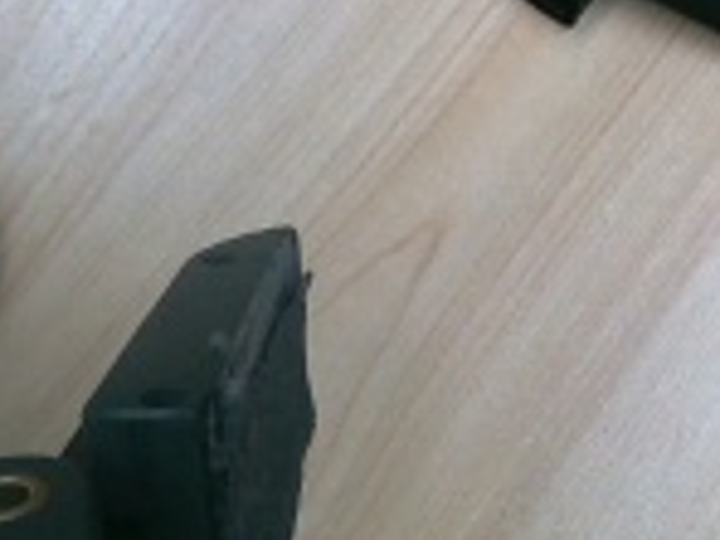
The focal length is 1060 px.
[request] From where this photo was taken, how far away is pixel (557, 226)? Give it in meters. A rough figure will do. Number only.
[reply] 0.19
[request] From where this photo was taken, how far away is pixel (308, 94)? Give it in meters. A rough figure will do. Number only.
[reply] 0.19
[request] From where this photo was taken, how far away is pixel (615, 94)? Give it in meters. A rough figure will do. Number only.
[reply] 0.19
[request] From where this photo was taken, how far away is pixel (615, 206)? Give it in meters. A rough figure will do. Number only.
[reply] 0.19
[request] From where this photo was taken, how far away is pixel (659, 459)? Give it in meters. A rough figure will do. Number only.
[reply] 0.18
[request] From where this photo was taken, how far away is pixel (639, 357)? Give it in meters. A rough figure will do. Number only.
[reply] 0.18
